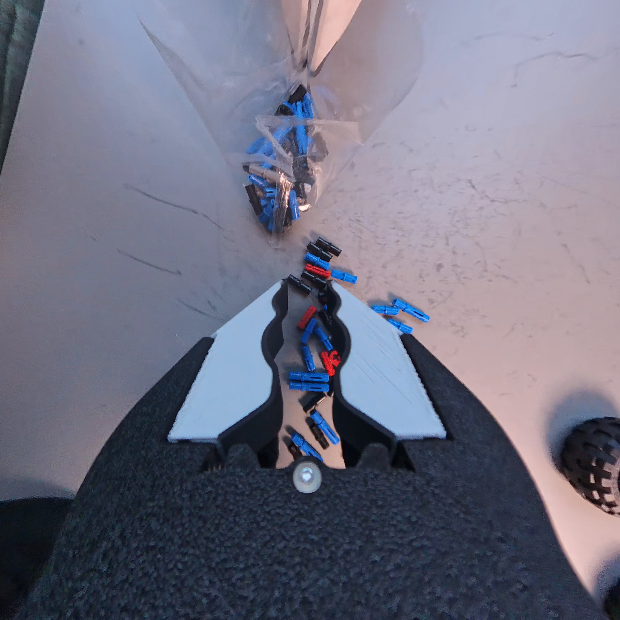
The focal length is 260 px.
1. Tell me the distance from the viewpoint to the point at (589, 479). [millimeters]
around 152 mm
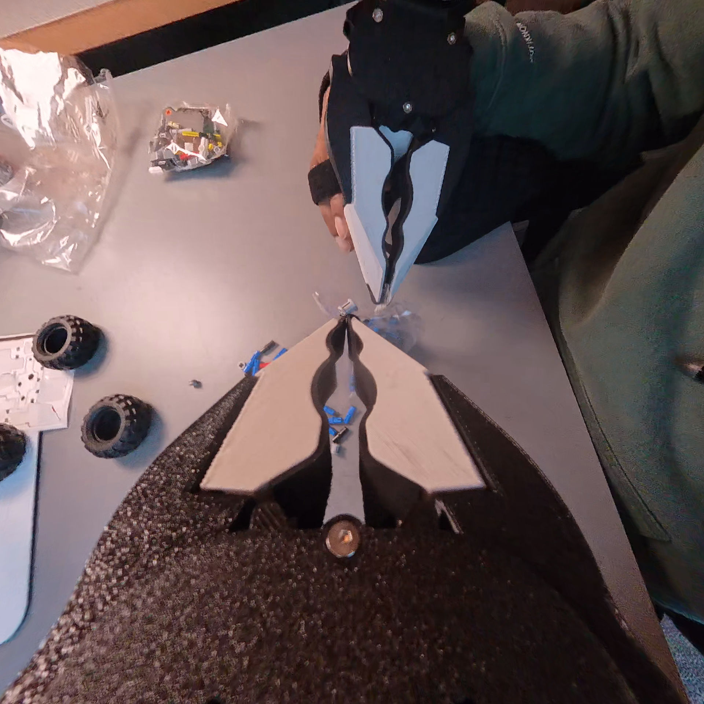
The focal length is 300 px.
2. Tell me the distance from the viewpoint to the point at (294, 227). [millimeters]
around 311 mm
